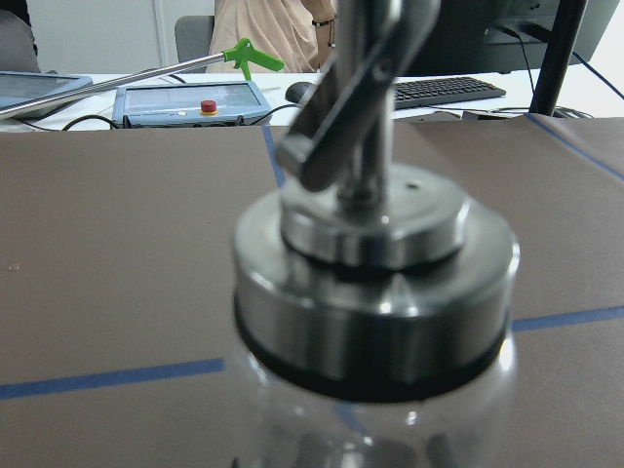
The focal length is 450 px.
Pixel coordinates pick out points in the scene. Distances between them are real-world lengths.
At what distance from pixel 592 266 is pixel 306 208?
0.31 meters

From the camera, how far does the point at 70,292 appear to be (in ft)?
1.03

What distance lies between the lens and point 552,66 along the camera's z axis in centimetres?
74.3

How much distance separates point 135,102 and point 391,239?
85.0 cm

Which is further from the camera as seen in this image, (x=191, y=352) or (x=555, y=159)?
(x=555, y=159)

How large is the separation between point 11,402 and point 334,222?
8.12 inches

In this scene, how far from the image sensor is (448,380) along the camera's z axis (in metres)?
0.18

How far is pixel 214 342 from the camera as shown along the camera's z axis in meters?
0.28

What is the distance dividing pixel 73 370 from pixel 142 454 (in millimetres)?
75

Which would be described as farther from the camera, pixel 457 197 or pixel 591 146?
pixel 591 146

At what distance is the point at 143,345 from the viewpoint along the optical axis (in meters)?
0.28

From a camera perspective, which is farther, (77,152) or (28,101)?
(28,101)

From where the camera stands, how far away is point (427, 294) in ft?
0.56

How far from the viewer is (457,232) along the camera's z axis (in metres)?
0.19

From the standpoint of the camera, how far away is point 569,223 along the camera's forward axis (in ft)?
1.42

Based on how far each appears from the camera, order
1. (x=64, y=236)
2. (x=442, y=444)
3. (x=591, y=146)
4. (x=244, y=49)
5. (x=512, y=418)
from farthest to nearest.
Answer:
(x=244, y=49) > (x=591, y=146) > (x=64, y=236) > (x=512, y=418) > (x=442, y=444)

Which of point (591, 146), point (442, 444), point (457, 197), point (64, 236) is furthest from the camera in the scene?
point (591, 146)

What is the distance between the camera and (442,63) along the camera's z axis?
0.76 metres

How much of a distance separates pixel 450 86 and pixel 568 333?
95.8 cm

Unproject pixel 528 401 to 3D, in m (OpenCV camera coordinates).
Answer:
(0.124, 0.097, 0.259)

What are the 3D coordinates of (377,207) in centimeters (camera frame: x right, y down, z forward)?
(2.6, -1.0, 18.5)

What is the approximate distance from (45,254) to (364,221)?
0.29 meters

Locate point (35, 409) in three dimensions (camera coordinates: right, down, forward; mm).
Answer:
(-147, 94, 238)
